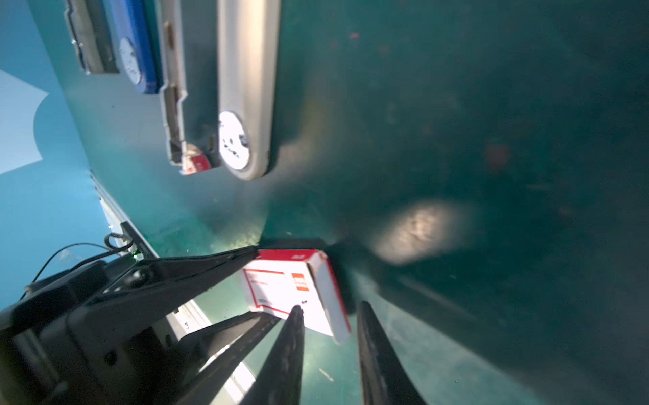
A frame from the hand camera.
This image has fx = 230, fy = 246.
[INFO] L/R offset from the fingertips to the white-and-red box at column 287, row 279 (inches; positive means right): -0.7
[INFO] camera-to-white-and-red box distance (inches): 4.5
